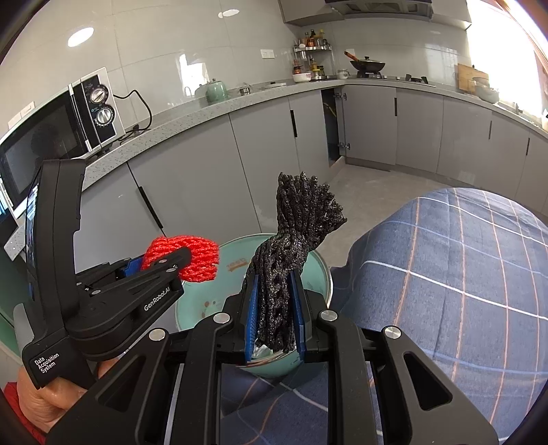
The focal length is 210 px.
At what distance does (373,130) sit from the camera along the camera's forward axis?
4.706 feet

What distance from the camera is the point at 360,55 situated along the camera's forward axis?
1.42m

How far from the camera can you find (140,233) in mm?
530

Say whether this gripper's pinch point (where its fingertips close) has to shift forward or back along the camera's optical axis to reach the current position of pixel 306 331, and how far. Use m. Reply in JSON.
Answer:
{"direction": "back", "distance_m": 0.060}

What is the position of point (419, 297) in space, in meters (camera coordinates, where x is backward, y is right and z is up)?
(-0.185, 0.166, -0.082)

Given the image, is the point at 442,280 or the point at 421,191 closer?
the point at 442,280

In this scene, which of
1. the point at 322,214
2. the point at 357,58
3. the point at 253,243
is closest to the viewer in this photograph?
the point at 322,214

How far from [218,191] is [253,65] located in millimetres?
1249

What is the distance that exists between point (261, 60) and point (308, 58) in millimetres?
649

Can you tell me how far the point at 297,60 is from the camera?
5.227ft

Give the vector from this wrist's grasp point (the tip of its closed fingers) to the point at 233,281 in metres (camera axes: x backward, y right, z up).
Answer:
(-0.251, -0.072, -0.068)

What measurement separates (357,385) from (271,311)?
65 millimetres

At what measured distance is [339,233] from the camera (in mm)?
1146

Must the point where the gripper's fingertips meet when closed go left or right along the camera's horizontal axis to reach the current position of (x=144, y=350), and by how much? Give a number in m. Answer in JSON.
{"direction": "left", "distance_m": 0.044}

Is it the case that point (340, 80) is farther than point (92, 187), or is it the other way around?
point (340, 80)

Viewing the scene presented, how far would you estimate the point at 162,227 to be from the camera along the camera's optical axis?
0.58m

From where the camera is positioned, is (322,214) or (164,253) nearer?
(322,214)

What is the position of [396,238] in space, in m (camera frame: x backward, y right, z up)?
(-0.261, 0.176, -0.019)

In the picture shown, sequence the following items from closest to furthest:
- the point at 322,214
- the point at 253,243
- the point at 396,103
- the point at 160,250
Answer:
the point at 322,214 < the point at 160,250 < the point at 253,243 < the point at 396,103

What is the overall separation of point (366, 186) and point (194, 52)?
4.978 ft

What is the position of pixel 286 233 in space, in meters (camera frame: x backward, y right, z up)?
(-0.137, 0.010, -0.006)

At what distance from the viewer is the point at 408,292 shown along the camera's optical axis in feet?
0.64

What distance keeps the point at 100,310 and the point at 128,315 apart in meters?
0.02

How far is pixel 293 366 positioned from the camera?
0.27 meters

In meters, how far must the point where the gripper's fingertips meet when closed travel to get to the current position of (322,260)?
0.17

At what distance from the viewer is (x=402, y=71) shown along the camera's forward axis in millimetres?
1277

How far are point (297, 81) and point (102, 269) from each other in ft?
5.62
